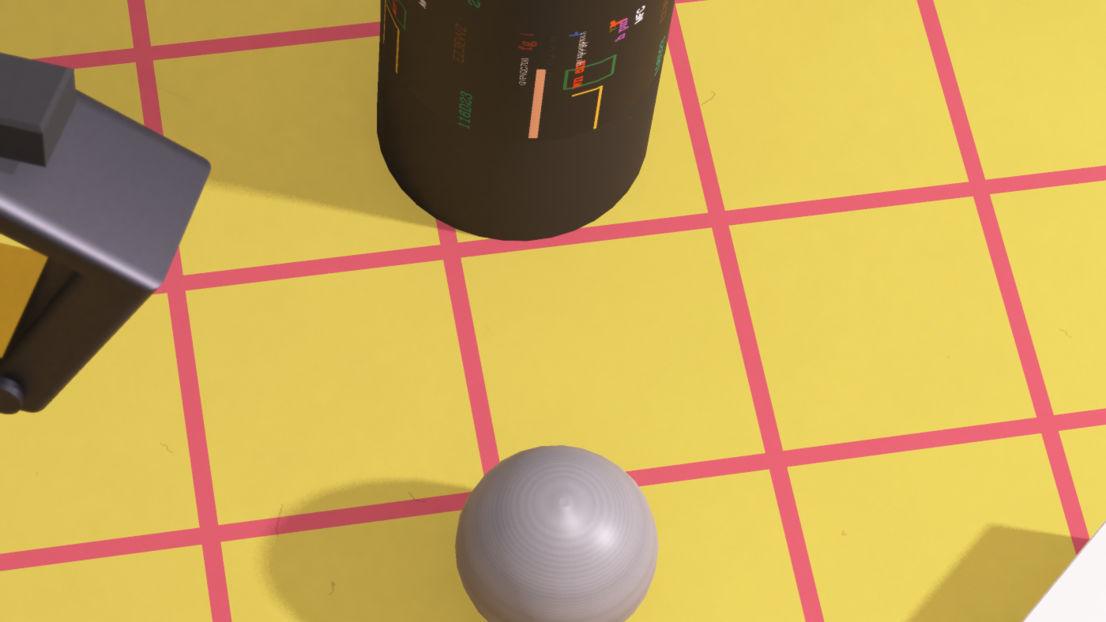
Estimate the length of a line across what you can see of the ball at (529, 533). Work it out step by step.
True size ≈ 3.9 cm
Opposite edges: (457, 533), (656, 533)
Apparent size = 656 - 457 = 199 px
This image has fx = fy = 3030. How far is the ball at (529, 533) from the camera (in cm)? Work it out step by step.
Distance from the camera = focal length * true size / apparent size = 3030 * 3.9 / 199 = 59.4 cm
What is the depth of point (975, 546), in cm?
62.4
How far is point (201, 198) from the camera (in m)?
0.651
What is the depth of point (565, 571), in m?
0.575
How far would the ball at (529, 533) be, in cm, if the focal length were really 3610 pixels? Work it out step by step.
Distance from the camera = focal length * true size / apparent size = 3610 * 3.9 / 199 = 70.7 cm
